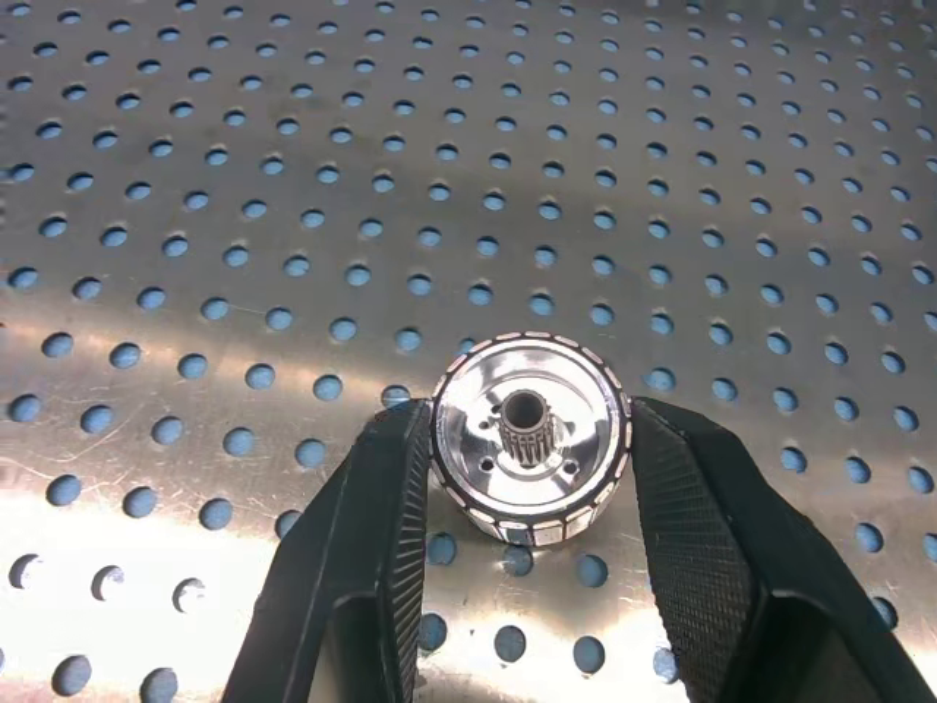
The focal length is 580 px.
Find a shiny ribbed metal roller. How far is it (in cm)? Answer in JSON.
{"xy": [532, 425], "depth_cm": 10.9}
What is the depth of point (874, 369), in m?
0.183
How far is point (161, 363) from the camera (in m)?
0.164
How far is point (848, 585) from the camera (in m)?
0.060
